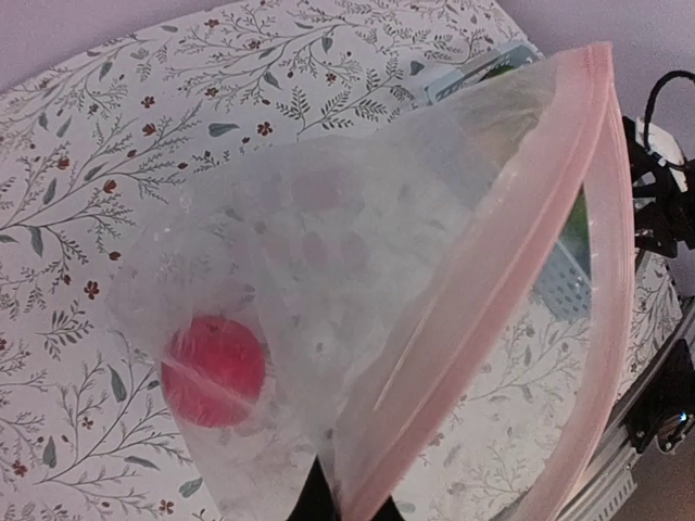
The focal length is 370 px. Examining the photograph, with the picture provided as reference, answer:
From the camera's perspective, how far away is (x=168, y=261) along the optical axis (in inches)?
12.31

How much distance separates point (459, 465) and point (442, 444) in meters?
0.031

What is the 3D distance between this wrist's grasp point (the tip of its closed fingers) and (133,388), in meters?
0.268

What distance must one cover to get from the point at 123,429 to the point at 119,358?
2.53 inches

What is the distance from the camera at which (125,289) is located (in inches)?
11.69

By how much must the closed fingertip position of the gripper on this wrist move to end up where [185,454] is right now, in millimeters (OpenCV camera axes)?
(-138, 120, 176)

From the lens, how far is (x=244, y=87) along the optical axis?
37.5cm

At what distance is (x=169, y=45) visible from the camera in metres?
0.376

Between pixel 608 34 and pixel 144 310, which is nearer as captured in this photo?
pixel 144 310

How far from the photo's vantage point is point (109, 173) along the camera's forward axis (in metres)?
0.321

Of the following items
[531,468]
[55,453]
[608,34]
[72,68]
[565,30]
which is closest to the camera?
[55,453]

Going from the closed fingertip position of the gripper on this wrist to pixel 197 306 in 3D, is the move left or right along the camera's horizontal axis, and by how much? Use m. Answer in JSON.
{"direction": "left", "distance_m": 0.129}

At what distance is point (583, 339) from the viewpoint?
371 millimetres

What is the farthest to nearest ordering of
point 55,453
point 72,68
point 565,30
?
point 565,30 > point 72,68 > point 55,453

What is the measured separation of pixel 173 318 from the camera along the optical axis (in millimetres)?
300

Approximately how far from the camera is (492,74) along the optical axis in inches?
14.86

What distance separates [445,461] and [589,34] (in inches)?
26.05

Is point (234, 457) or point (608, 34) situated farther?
point (608, 34)

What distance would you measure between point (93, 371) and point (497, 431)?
39.2 centimetres

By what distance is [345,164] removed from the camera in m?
0.376

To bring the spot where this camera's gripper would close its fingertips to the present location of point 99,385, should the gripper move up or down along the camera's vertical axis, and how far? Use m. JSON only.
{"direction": "down", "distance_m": 0.065}

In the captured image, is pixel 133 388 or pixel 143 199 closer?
pixel 133 388

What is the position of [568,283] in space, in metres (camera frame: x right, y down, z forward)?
(0.221, 0.028, 0.319)

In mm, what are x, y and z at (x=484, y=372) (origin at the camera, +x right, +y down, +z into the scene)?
(140, 117, 339)

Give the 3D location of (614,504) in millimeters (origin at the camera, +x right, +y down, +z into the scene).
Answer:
(355, 326, 319)

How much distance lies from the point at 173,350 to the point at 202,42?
0.359m

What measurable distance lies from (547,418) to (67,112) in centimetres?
64.7
